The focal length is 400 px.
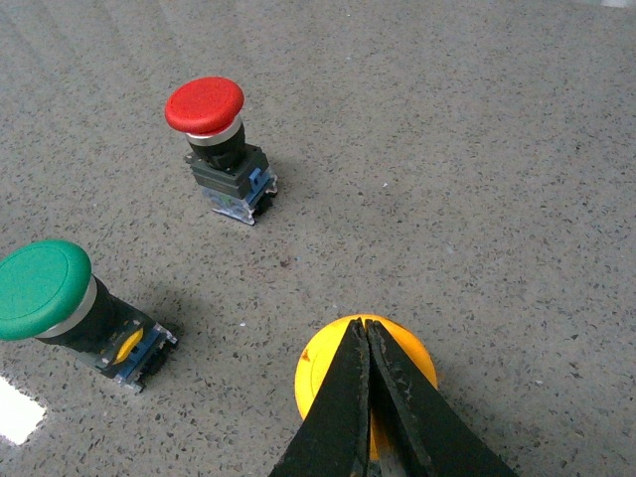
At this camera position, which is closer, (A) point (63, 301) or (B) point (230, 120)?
(A) point (63, 301)

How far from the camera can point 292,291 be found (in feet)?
0.69

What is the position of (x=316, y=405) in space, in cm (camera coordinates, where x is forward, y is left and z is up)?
(6.9, 0.0, -2.8)

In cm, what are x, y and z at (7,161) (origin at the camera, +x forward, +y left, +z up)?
(29.7, 23.6, 6.2)

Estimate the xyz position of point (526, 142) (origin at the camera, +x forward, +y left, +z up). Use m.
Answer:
(0.251, -0.133, 0.065)

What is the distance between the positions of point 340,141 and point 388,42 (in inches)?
4.96

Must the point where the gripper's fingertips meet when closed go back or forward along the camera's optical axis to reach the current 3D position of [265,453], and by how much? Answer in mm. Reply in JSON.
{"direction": "forward", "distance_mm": 67}

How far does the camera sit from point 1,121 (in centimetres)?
32.9

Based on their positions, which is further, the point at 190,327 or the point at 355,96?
the point at 355,96

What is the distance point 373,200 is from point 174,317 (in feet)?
0.43

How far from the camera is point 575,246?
0.21 meters

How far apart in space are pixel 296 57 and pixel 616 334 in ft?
0.98

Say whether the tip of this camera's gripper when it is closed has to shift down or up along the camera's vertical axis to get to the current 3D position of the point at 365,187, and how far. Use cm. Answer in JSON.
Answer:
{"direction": "up", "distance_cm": 5.7}

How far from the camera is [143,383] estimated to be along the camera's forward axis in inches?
7.38

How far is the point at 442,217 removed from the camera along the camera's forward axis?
0.23 meters

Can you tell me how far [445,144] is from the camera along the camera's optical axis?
0.26 m

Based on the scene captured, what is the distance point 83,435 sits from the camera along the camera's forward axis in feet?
0.58

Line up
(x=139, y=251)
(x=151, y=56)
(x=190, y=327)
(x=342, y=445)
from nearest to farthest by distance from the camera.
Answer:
(x=342, y=445) < (x=190, y=327) < (x=139, y=251) < (x=151, y=56)

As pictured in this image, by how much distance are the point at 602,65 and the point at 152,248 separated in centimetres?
33.6

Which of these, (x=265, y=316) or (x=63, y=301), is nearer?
(x=63, y=301)

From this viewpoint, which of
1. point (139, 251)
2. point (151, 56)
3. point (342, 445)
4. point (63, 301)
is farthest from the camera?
point (151, 56)

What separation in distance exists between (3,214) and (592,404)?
0.35 m

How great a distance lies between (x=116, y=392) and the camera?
186 mm

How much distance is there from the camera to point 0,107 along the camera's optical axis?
341 mm

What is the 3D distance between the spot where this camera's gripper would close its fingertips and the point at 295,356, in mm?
97

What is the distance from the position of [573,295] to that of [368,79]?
0.693ft

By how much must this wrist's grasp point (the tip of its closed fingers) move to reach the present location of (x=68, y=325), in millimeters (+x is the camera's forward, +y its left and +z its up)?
(37, 96, -6)
